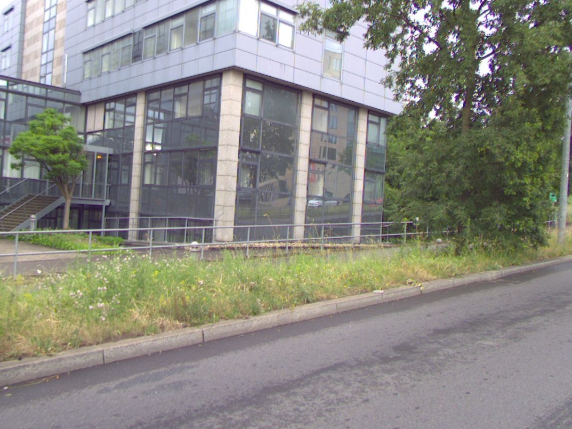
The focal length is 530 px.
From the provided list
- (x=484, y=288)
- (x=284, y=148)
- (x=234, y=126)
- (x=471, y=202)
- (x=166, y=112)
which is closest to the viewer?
(x=484, y=288)

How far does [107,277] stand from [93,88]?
2919cm

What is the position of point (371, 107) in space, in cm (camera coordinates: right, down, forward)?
(481, -603, 3195)

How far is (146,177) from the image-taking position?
28.9 meters

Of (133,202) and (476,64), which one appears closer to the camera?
(476,64)

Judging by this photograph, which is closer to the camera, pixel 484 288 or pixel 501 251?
pixel 484 288

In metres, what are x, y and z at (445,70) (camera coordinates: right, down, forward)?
(3.60, -3.21, 12.92)

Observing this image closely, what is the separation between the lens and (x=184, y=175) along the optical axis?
85.8 feet

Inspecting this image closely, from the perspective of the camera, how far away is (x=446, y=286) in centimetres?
982

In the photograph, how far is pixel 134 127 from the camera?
29.5m

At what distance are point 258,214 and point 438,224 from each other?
1337 cm

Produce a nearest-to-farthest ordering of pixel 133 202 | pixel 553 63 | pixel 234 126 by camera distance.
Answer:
pixel 553 63, pixel 234 126, pixel 133 202

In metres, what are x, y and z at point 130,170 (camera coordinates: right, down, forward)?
(-8.97, -2.45, 29.58)

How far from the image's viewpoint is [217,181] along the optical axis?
24.2 meters

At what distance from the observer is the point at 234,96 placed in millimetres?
23876

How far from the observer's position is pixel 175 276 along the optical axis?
7902 mm

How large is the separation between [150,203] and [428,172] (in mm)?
17225

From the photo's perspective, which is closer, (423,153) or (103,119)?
(423,153)

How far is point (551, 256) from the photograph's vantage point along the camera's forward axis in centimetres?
1451

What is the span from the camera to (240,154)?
24.5 m

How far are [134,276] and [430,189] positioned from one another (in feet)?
34.2

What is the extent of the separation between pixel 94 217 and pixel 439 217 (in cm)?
2703

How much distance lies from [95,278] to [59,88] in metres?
30.0
